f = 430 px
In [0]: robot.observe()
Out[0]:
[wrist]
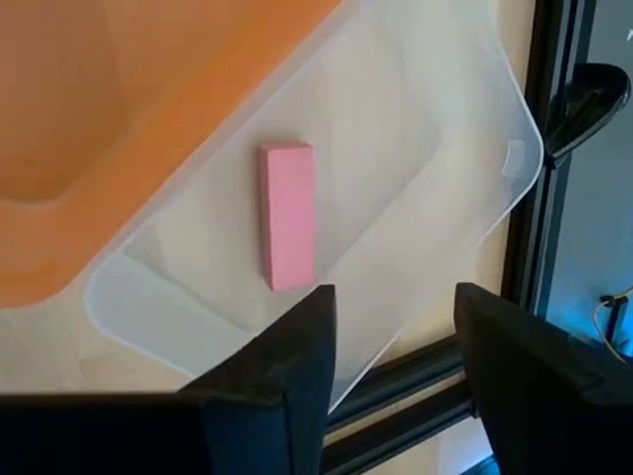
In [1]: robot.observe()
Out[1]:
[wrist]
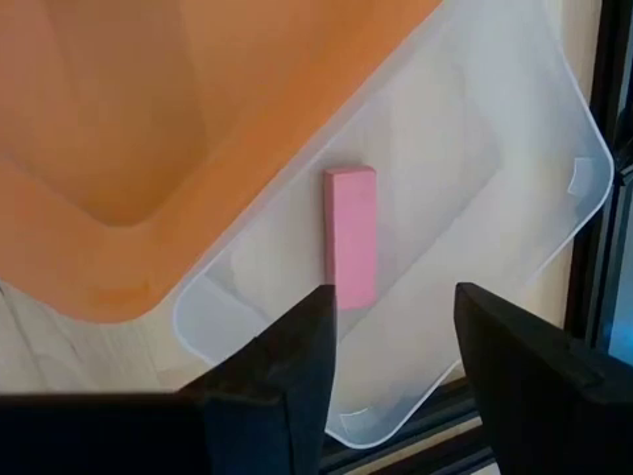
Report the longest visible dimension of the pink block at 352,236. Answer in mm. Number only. 77
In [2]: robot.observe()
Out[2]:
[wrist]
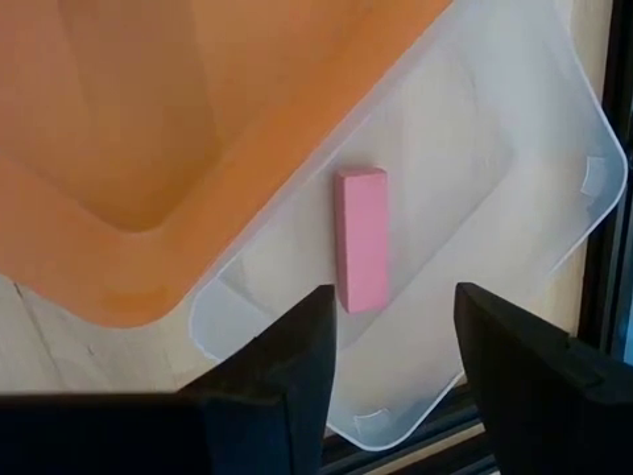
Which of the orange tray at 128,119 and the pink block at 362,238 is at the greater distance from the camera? pink block
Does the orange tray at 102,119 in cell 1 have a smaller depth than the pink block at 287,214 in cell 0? Yes.
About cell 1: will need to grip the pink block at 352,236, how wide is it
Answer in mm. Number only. 26
